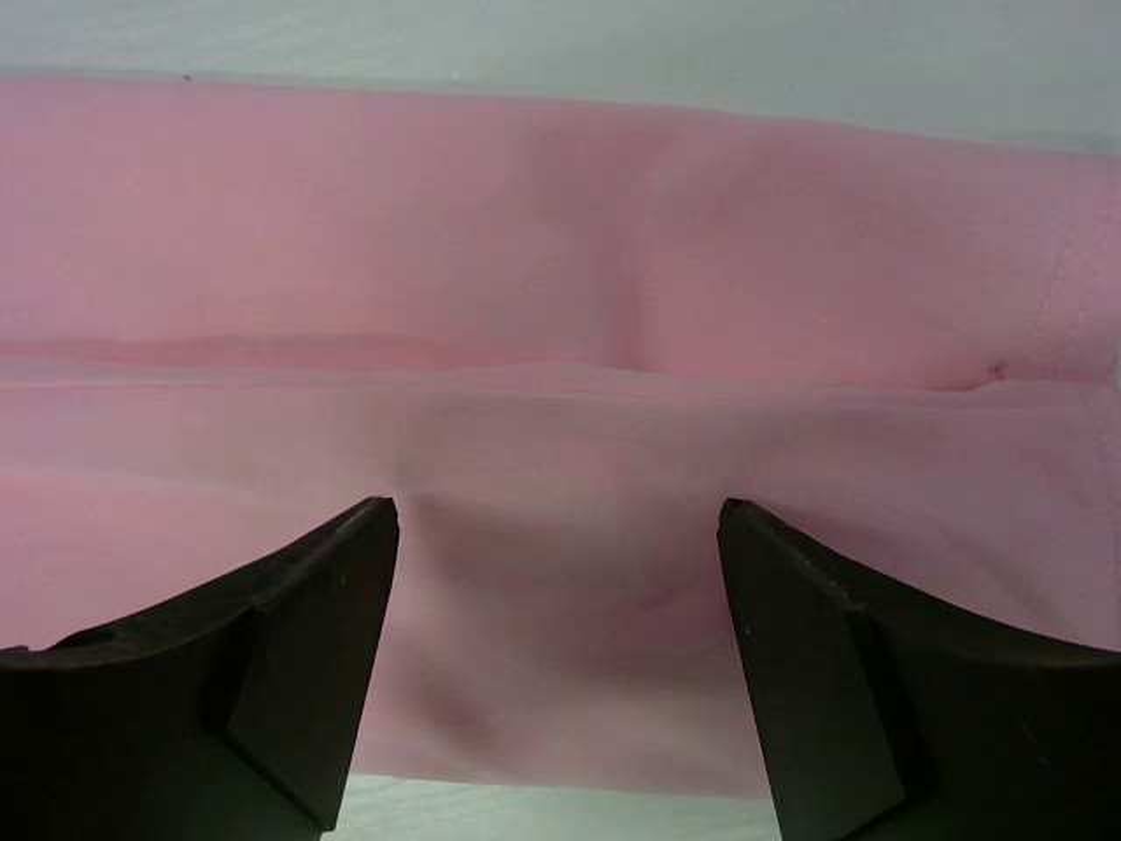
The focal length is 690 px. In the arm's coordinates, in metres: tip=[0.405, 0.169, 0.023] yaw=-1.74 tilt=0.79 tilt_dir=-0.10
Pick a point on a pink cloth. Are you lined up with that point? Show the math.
Pink cloth: at (554, 325)
Going straight down, the gripper lands at: (557, 507)
Offset right in the picture: about -0.002 m
Offset up in the picture: about 0.041 m
Picture right, in the arm's axes = (cos(yaw), sin(yaw)) = (cos(-1.74), sin(-1.74)) = (-0.168, -0.986)
Picture up, in the arm's axes = (-sin(yaw), cos(yaw)) = (0.986, -0.168)
Move = offset right * picture right + offset up * picture up = -0.002 * (-0.168, -0.986) + 0.041 * (0.986, -0.168) = (0.041, -0.005) m
Goal = tip + move = (0.405, 0.169) + (0.041, -0.005) = (0.446, 0.164) m
Distance to move = sqrt(0.041^2 + (-0.005)^2) = 0.041 m
Lined up (within 0.02 m)? 0.041 >= 0.02, so no
